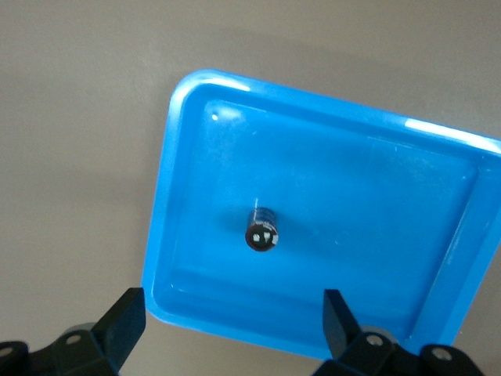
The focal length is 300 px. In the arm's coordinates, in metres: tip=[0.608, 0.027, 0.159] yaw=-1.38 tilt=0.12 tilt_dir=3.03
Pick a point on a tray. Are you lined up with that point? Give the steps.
Tray: at (181, 102)
Spot straight below the gripper: (246, 233)
Offset right in the picture: about -0.057 m
Offset up in the picture: about 0.118 m
Picture right, in the arm's axes = (cos(yaw), sin(yaw)) = (cos(-1.38), sin(-1.38)) = (0.190, -0.982)
Picture up, in the arm's axes = (-sin(yaw), cos(yaw)) = (0.982, 0.190)
Move = offset right * picture right + offset up * picture up = -0.057 * (0.190, -0.982) + 0.118 * (0.982, 0.190) = (0.105, 0.078) m
Goal = tip + move = (0.608, 0.027) + (0.105, 0.078) = (0.713, 0.105) m
Distance to move = sqrt(0.105^2 + 0.078^2) = 0.131 m
Lined up (within 0.02 m)? 0.131 >= 0.02, so no
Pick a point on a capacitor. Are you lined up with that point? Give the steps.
Capacitor: at (263, 232)
Spot straight below the gripper: (246, 233)
Offset right in the picture: about 0.015 m
Offset up in the picture: about 0.001 m
Picture right, in the arm's axes = (cos(yaw), sin(yaw)) = (cos(-1.38), sin(-1.38)) = (0.190, -0.982)
Picture up, in the arm's axes = (-sin(yaw), cos(yaw)) = (0.982, 0.190)
Move = offset right * picture right + offset up * picture up = 0.015 * (0.190, -0.982) + 0.001 * (0.982, 0.190) = (0.004, -0.015) m
Goal = tip + move = (0.608, 0.027) + (0.004, -0.015) = (0.612, 0.012) m
Distance to move = sqrt(0.004^2 + (-0.015)^2) = 0.016 m
Lined up (within 0.02 m)? 0.016 < 0.02, so yes
